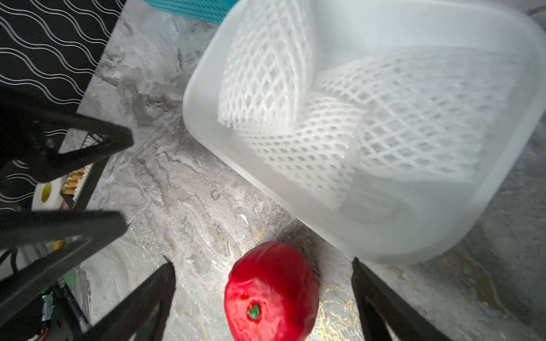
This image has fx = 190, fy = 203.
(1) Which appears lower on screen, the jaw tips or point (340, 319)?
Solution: Point (340, 319)
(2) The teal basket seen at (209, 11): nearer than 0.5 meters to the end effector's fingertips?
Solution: Yes
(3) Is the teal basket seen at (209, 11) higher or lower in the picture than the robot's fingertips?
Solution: Higher
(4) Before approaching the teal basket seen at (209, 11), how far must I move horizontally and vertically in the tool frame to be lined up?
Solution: 0.084 meters to the left, then 0.153 meters up
